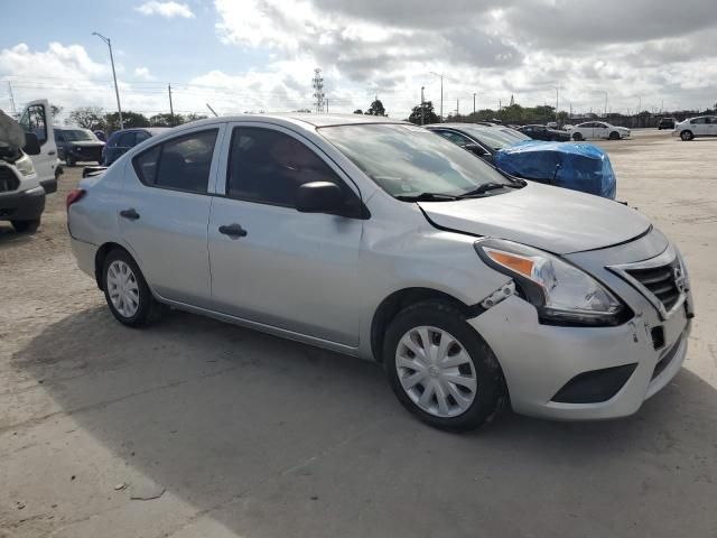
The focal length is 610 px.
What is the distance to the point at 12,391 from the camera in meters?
3.90

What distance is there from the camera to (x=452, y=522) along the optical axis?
2.55 m

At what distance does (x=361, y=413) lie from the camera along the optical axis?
3.53m

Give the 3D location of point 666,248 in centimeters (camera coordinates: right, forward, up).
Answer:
(168, 335, 11)

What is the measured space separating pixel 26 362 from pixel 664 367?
4124 mm

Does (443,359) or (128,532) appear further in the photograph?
(443,359)

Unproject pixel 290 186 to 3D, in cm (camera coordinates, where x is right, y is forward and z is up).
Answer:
(-42, 381, 51)

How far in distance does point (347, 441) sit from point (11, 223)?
8863mm

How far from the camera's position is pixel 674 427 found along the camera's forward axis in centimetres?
321

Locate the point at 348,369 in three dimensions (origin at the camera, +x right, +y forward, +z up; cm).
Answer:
(-6, 414, -68)

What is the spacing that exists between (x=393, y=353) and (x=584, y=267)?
1.09m

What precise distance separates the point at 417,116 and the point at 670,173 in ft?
204

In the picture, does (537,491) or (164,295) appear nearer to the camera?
(537,491)

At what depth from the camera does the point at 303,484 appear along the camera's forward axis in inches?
112

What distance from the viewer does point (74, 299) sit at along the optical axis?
5.91 m

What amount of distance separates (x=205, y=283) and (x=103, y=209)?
4.30 ft

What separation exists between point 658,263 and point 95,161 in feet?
89.0

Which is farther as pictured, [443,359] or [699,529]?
[443,359]

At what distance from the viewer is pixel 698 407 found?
134 inches

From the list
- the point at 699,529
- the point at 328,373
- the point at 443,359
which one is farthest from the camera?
the point at 328,373

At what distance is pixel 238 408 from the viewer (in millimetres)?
3602

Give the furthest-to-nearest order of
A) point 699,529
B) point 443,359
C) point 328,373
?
point 328,373 → point 443,359 → point 699,529

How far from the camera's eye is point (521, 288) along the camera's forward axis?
2867mm
